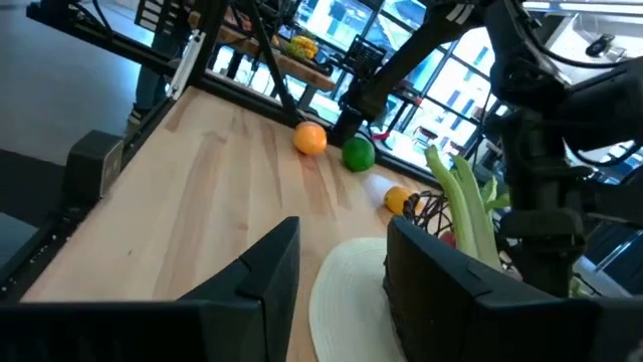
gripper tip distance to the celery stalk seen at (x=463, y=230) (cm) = 31.4
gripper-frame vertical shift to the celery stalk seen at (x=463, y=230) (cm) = down by 13.0
